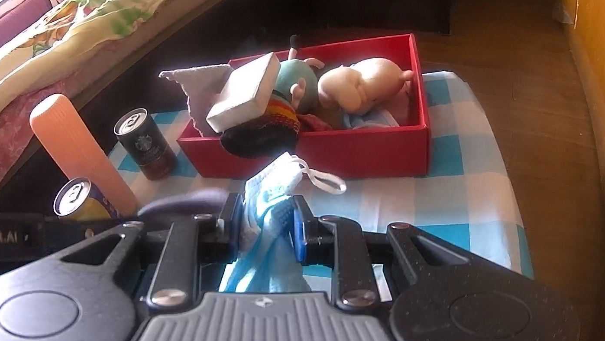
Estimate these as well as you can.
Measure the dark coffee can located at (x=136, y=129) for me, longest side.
10 centimetres
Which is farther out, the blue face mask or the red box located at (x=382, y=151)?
the red box
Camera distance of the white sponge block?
29 centimetres
